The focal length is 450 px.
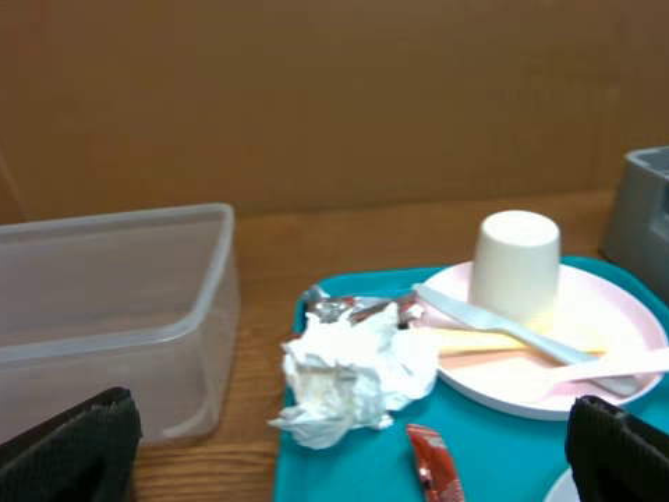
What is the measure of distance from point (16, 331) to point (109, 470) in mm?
441

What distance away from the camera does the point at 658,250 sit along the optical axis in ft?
1.256

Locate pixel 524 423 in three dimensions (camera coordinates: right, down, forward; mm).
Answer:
(123, 111, 286)

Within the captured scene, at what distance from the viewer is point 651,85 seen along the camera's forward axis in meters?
0.548

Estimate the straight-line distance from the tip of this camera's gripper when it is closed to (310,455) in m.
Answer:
0.210

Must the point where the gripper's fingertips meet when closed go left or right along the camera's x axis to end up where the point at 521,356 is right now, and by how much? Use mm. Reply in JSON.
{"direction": "right", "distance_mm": 132}

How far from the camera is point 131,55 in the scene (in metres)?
0.528

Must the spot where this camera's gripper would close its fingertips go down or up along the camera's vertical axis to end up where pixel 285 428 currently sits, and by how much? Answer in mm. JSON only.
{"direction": "down", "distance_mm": 72}

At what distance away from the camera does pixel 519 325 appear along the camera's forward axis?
332 millimetres

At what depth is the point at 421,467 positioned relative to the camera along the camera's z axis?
9.90 inches

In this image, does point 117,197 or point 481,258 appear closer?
point 481,258

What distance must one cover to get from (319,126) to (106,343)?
0.394m

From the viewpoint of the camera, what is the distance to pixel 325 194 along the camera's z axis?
2.021 feet

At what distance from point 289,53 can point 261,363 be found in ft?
1.170

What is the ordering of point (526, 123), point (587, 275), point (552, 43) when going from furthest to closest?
point (526, 123)
point (552, 43)
point (587, 275)

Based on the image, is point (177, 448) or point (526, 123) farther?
point (526, 123)

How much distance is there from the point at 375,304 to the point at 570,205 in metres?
0.356

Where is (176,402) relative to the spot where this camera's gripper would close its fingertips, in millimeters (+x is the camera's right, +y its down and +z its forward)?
(-102, 60, 190)

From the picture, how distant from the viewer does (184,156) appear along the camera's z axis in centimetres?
58.8

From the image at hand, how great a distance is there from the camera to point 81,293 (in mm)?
437

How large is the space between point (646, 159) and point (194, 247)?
43.7 centimetres

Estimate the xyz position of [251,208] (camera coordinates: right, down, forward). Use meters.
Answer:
(-0.113, -0.058, 0.626)

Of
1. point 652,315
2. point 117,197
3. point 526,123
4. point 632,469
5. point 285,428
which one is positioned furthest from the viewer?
point 117,197

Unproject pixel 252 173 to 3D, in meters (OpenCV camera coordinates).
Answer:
(-0.106, -0.101, 0.601)

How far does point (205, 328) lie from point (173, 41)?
39.0 cm

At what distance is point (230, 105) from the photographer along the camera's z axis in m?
0.556

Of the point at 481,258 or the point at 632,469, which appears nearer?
the point at 632,469
